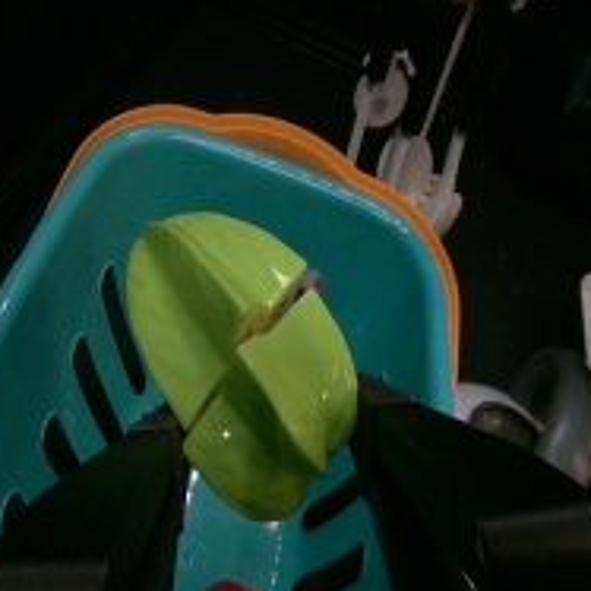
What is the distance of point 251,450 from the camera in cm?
10.8

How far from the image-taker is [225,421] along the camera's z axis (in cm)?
10.9

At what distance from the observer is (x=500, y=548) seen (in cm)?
7.3

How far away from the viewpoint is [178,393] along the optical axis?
0.111 metres

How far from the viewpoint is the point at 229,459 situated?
0.356 ft
